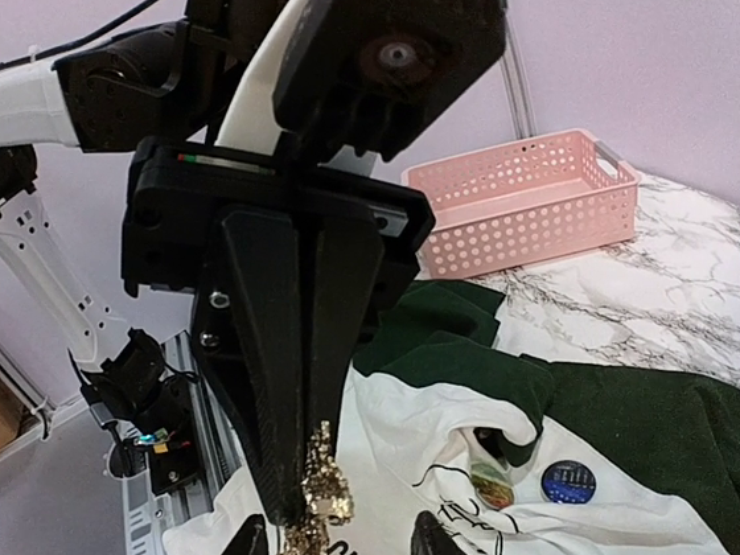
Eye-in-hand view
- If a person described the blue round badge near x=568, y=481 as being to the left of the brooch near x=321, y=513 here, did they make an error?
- yes
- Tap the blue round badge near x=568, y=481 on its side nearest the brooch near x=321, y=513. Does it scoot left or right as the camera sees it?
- right
